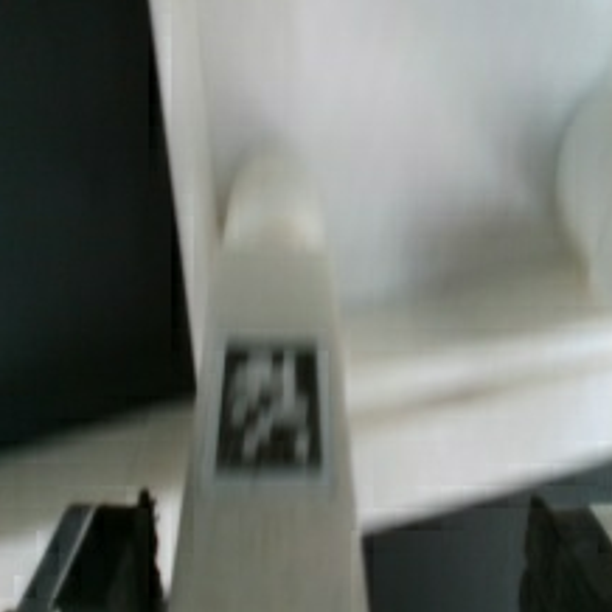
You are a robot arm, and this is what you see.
camera range to pixel (307, 110) = 14.8 cm
camera-to-pixel (183, 388) distance = 17.6 cm
pixel (503, 136) depth value = 15.4 cm
pixel (512, 560) to pixel (307, 110) dist = 15.6 cm
pixel (346, 296) distance from lens = 16.6 cm
camera-to-pixel (512, 560) distance = 21.1 cm
range to pixel (388, 150) = 15.3 cm
